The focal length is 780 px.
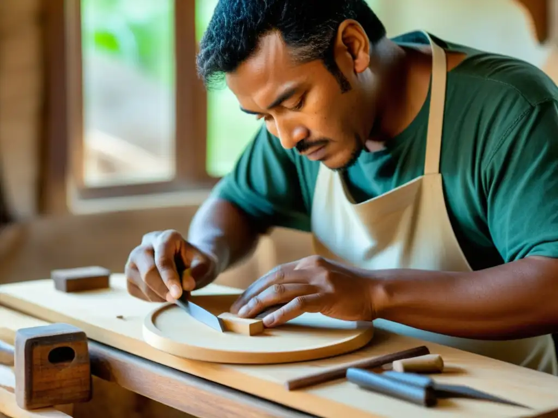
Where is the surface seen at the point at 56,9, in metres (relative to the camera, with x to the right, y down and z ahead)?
(-0.83, -0.75, 2.92)

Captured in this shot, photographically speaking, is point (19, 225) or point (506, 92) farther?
point (19, 225)

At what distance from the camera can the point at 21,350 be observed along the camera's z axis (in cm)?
132

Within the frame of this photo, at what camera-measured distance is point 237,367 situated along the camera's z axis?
1.23m

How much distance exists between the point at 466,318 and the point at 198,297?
550 millimetres

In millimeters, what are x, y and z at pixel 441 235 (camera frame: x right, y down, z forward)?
(352, 57, 1697)

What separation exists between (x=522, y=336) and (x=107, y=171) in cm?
240

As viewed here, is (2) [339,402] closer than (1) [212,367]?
Yes

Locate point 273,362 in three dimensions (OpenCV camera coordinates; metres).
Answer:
(-0.01, 0.24, 1.25)

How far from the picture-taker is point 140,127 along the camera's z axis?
3.58 metres

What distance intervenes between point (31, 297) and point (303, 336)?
737 millimetres

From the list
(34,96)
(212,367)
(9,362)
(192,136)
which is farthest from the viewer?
(192,136)

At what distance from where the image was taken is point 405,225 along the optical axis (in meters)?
1.76

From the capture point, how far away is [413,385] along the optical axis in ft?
3.55

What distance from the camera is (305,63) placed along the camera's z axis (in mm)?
1517

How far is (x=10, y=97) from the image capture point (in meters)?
2.82

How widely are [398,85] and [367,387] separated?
85 centimetres

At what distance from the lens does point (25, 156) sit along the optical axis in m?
2.92

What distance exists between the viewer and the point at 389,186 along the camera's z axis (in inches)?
71.1

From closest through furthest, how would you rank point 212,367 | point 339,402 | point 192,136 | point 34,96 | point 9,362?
1. point 339,402
2. point 212,367
3. point 9,362
4. point 34,96
5. point 192,136

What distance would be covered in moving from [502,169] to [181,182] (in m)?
2.29

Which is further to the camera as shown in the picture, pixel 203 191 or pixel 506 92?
pixel 203 191

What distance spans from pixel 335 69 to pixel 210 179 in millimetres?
2172
